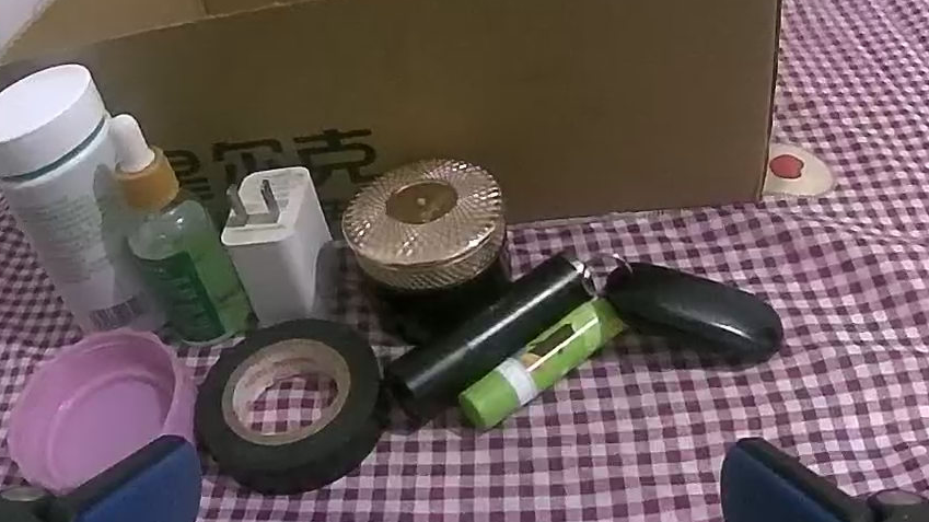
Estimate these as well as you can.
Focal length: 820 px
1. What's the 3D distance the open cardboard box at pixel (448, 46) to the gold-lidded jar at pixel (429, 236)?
About 7.0 centimeters apart.
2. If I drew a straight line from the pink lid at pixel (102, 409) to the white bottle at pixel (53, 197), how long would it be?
Looks like 8.6 centimeters.
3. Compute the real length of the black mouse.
Somewhere around 6.4 centimeters.
